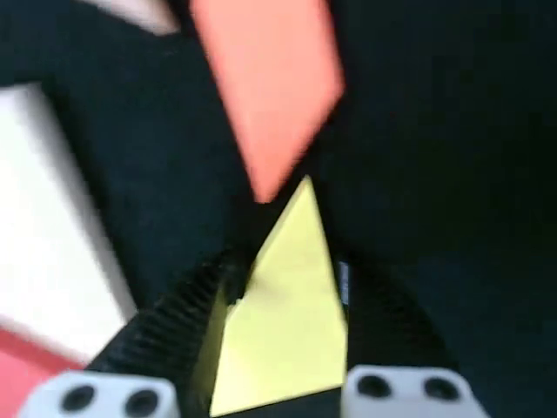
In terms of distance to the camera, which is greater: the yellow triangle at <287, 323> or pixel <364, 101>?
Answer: The yellow triangle at <287, 323>.
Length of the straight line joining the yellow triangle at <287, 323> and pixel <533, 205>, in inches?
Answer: Around 3.1 in.
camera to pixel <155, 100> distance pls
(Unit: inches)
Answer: Around 3.9 in.
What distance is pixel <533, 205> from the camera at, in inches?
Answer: Around 4.2 in.
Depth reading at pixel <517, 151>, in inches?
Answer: Around 4.0 in.
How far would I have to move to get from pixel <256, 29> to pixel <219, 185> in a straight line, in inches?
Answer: Around 1.6 in.
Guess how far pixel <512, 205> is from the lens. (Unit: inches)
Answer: Around 4.2 in.
